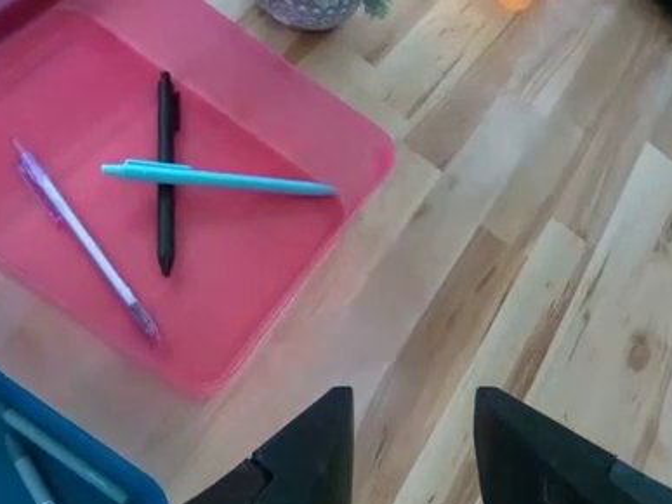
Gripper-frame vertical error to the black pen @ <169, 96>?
You'd move 0.066 m up.

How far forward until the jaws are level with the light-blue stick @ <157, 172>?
Around 0.245 m forward.

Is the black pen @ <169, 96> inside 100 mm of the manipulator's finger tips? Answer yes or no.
no

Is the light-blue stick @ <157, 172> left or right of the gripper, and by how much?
That's 0.139 m to the left.

